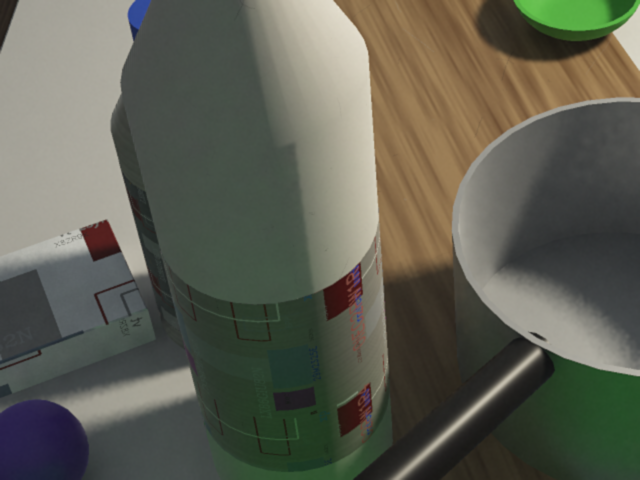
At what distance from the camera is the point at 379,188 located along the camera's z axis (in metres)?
0.736

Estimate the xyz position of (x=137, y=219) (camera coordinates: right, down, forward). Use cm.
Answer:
(-8.6, -1.0, 60.9)

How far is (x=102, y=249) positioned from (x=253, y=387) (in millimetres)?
195

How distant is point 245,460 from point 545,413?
134 millimetres

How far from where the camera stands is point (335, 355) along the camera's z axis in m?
0.515

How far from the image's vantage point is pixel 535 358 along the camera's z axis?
20.83 inches

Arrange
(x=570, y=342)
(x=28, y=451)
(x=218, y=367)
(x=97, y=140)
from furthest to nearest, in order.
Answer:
(x=97, y=140), (x=570, y=342), (x=28, y=451), (x=218, y=367)

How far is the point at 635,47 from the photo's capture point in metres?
0.803

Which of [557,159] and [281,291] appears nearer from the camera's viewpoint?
[281,291]

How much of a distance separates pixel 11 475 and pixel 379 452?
16.7cm

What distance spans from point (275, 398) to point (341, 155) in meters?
0.126

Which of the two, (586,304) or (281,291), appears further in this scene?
(586,304)

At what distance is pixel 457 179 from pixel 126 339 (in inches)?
8.30

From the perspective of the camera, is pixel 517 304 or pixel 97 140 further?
pixel 97 140

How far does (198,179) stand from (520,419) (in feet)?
0.727

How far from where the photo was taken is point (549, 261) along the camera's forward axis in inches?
26.90

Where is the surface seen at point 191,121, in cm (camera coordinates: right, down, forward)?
(-4.2, -3.9, 42.4)

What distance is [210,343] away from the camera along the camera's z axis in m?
0.511

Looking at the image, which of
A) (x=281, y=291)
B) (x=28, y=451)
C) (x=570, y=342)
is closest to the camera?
(x=281, y=291)

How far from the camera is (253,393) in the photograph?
52.4 centimetres

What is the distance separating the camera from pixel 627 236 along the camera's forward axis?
691mm

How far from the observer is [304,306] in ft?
1.593

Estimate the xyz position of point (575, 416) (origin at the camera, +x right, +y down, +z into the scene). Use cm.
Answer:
(11.0, 7.6, 55.4)
